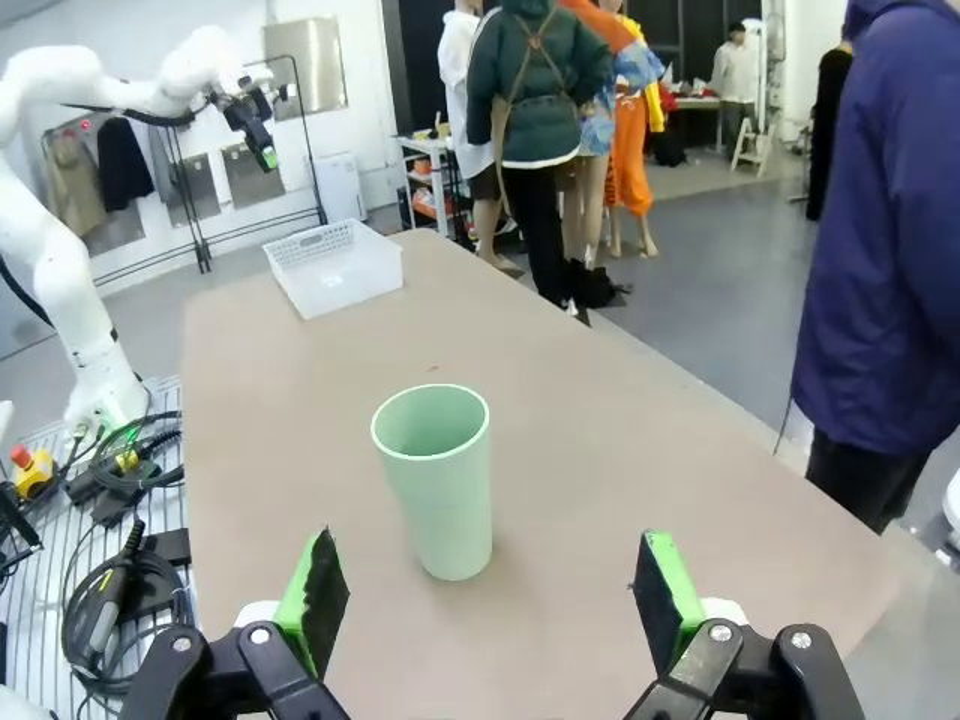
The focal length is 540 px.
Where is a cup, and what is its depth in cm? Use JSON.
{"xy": [437, 480], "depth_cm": 36.9}
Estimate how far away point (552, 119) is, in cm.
191.0
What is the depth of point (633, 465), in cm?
55.2
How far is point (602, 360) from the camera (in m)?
0.717
